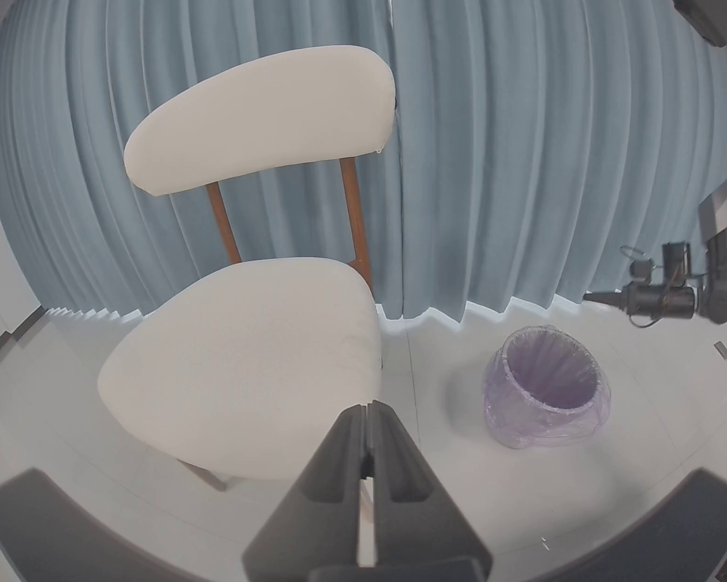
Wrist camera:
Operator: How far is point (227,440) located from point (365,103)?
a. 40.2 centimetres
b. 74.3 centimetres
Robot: a
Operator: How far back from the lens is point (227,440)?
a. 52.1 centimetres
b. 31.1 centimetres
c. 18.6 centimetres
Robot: c
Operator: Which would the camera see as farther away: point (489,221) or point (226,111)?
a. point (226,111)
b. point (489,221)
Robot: b
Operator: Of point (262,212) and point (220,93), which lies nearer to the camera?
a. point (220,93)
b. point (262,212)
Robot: a
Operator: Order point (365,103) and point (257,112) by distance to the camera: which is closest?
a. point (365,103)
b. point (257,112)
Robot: a
